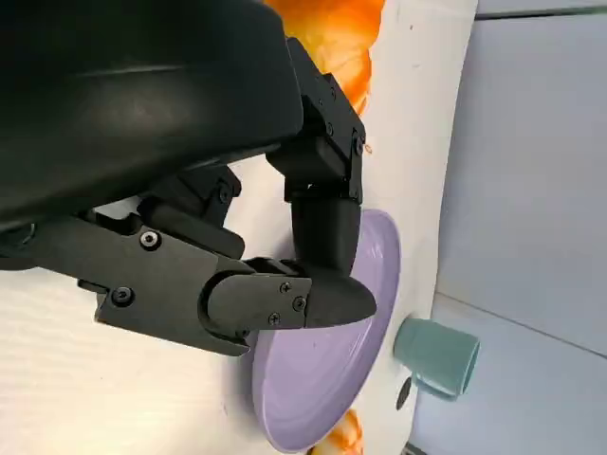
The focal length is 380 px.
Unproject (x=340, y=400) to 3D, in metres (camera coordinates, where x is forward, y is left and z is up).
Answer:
(0.352, -0.030, -0.163)

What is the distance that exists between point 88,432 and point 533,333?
553mm

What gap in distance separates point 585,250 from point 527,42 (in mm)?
259

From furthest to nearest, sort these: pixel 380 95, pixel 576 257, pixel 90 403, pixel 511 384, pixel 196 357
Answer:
pixel 511 384
pixel 576 257
pixel 380 95
pixel 196 357
pixel 90 403

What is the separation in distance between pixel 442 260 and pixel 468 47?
300 millimetres

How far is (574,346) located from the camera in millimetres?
494

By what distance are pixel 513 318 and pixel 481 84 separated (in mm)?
330

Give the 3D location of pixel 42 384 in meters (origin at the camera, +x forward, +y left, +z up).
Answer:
(0.143, 0.103, -0.060)

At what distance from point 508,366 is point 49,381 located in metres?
0.60

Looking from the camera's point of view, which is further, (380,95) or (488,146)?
(488,146)

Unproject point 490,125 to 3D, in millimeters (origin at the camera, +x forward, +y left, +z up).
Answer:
(475, -233, 133)

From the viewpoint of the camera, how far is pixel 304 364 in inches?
12.20

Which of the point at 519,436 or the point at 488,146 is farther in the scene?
the point at 519,436

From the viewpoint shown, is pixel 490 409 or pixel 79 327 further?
pixel 490 409

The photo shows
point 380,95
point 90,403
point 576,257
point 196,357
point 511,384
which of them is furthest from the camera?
point 511,384

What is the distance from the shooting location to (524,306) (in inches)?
20.49

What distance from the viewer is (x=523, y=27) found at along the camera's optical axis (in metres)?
0.42

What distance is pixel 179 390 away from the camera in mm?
204

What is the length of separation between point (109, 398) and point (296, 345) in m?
0.15

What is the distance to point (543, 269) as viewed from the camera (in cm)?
48.9

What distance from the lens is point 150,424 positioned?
19.3cm

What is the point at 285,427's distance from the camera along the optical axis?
11.68 inches

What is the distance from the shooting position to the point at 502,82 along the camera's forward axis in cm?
45.2
